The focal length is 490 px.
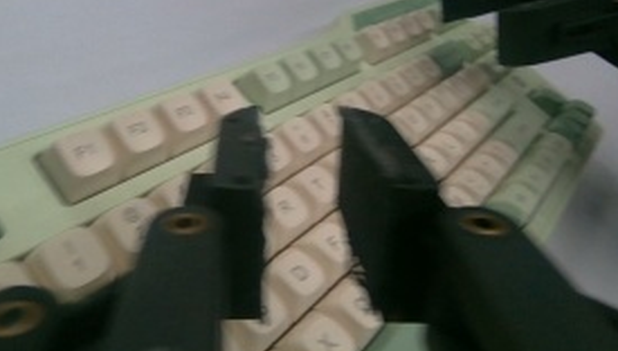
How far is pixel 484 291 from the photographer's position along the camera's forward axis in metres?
0.064

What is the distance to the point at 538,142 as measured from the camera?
273 millimetres

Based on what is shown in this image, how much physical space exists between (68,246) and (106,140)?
3.6 cm

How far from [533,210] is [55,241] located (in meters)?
0.196

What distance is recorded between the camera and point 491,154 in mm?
241

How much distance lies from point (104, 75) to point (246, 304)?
16.1 cm

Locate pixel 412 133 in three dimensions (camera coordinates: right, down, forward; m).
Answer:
(0.045, -0.019, 0.223)

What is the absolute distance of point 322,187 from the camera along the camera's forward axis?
17.6cm

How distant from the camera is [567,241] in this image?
0.275 metres

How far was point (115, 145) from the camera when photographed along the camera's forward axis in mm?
140

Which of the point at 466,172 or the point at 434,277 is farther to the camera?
the point at 466,172

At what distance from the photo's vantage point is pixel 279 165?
0.169 metres

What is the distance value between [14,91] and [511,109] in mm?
254

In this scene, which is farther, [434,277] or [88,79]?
[88,79]

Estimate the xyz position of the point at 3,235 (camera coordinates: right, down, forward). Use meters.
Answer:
(-0.078, 0.016, 0.118)

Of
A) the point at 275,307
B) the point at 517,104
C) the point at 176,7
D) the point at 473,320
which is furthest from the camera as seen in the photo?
the point at 517,104

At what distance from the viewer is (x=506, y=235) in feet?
0.247

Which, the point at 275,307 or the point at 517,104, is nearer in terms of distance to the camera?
the point at 275,307

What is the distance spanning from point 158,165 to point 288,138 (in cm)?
5.0

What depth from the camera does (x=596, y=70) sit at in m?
0.476

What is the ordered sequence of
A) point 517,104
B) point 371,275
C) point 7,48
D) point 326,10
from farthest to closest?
point 326,10
point 517,104
point 7,48
point 371,275

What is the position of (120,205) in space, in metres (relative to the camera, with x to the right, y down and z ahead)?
(-0.052, 0.008, 0.130)

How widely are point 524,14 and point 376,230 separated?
0.140 metres
